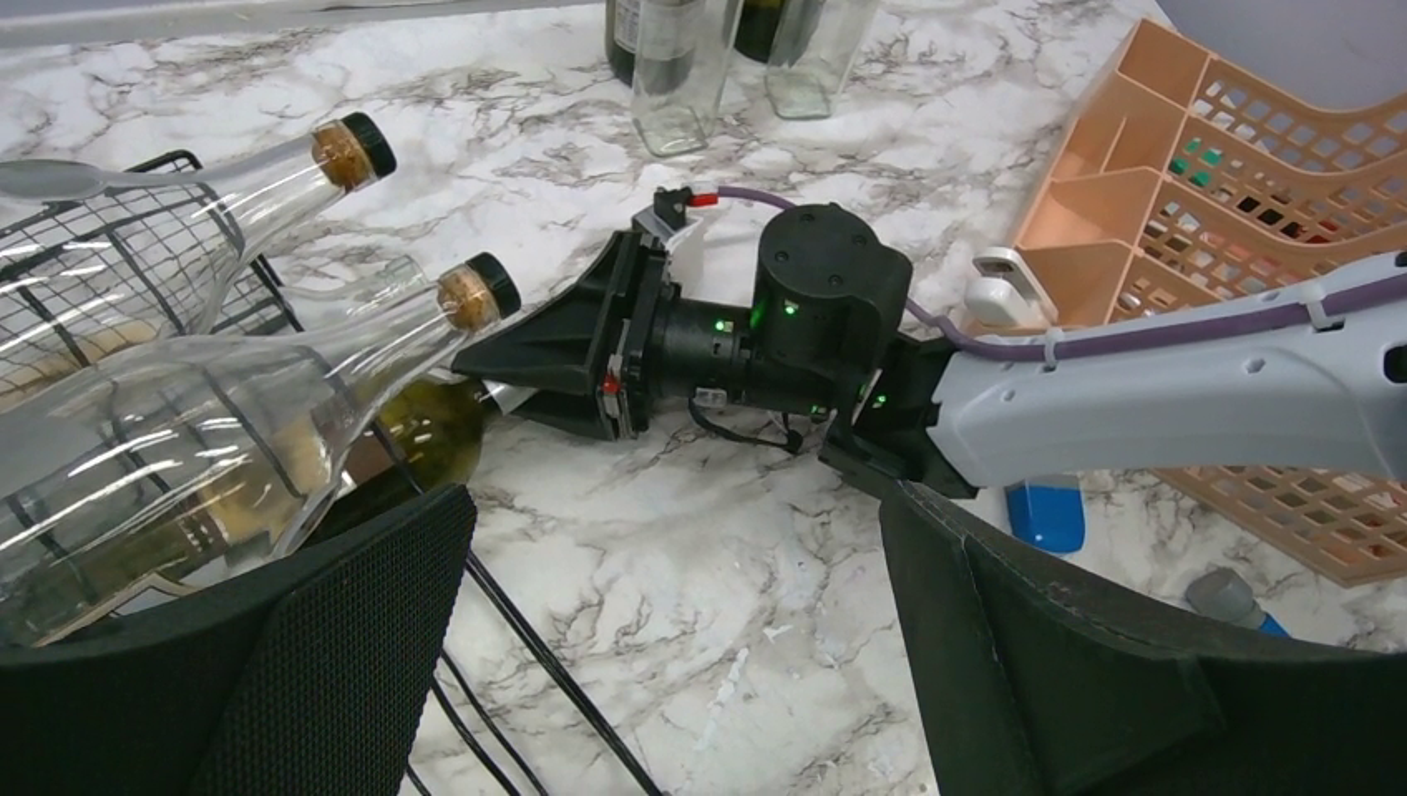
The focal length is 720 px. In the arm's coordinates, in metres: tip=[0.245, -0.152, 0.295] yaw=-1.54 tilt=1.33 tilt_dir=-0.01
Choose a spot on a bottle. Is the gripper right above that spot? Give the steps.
Bottle: pixel (173, 485)
Where the gripper would land: (607, 659)
Gap right in the image ≈ -0.160 m
Gap up in the image ≈ 0.036 m
Image right, in the arm's axes = (cos(yaw), sin(yaw)) = (cos(-1.54), sin(-1.54)) = (0.031, -1.000)
Image up, in the arm's axes = (-sin(yaw), cos(yaw)) = (1.000, 0.031)
Move = gap right × image right + gap up × image up = -0.160 × (0.031, -1.000) + 0.036 × (1.000, 0.031) = (0.031, 0.161) m
Goal = tip + move = (0.245, -0.152) + (0.031, 0.161) = (0.276, 0.009) m
Distance to move = √(0.031² + 0.161²) = 0.164 m
Lined up (within 0.02 m)? 0.164 ≥ 0.02, so no
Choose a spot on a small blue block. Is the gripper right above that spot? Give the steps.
Small blue block: pixel (1042, 509)
Where the gripper would land: (607, 659)
Gap right in the image ≈ 0.271 m
Gap up in the image ≈ 0.092 m
Image right, in the arm's axes = (cos(yaw), sin(yaw)) = (cos(-1.54), sin(-1.54)) = (0.031, -1.000)
Image up, in the arm's axes = (-sin(yaw), cos(yaw)) = (1.000, 0.031)
Move = gap right × image right + gap up × image up = 0.271 × (0.031, -1.000) + 0.092 × (1.000, 0.031) = (0.100, -0.268) m
Goal = tip + move = (0.245, -0.152) + (0.100, -0.268) = (0.345, -0.420) m
Distance to move = √(0.100² + (-0.268)²) = 0.286 m
Lined up (within 0.02 m)? 0.286 ≥ 0.02, so no
